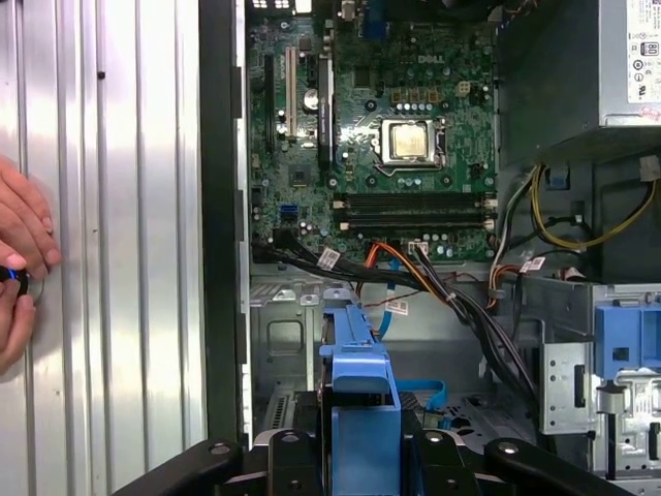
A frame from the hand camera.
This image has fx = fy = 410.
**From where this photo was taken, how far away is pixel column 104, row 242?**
16.5 inches

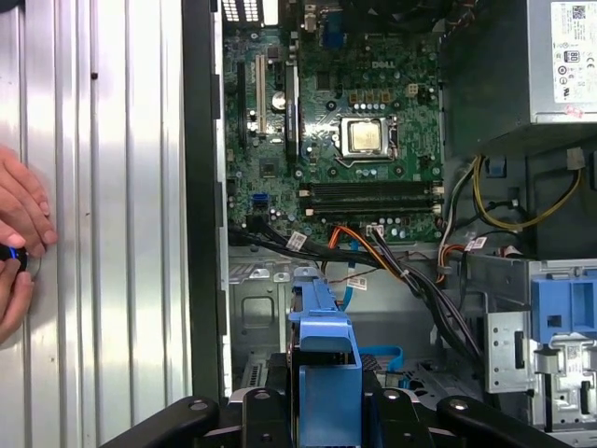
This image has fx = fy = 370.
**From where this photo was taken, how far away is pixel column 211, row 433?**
3.8 inches

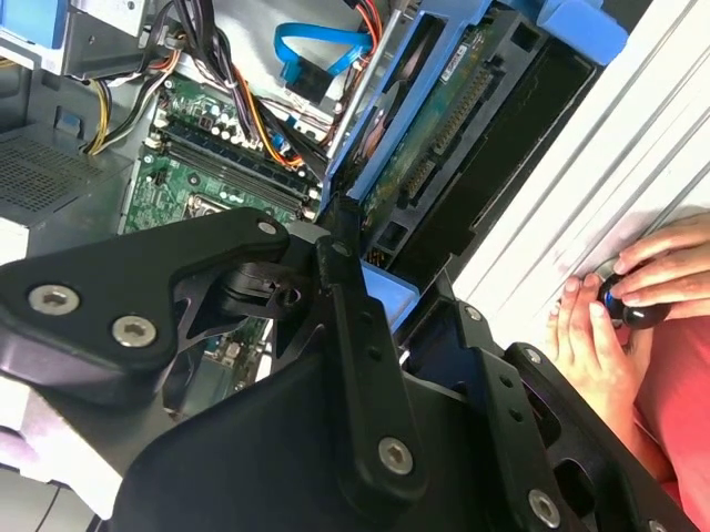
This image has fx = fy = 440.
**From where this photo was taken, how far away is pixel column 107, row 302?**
2.7 inches

